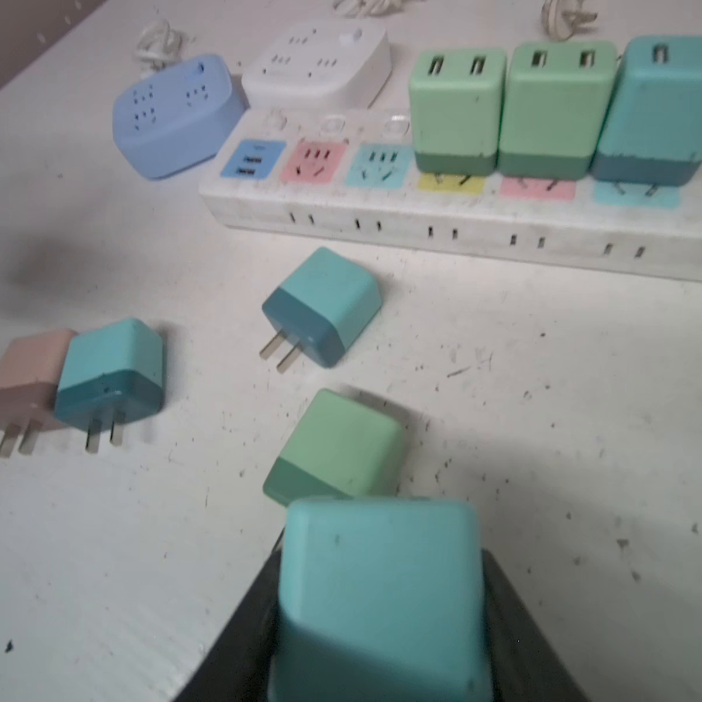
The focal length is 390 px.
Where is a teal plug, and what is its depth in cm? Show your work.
Pixel: (381, 583)
Edge pixels: (278, 599), (484, 599)
Size in the image = 484 - 278 = 206 px
Physical size ≈ 4.0 cm
Distance from the camera = focal length × physical size / size in the image = 390 × 4.0 / 206 = 7.6 cm
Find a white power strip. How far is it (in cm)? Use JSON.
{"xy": [295, 179], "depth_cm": 22.7}
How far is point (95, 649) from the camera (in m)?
0.159
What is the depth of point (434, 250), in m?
0.218
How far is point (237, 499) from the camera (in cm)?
17.7
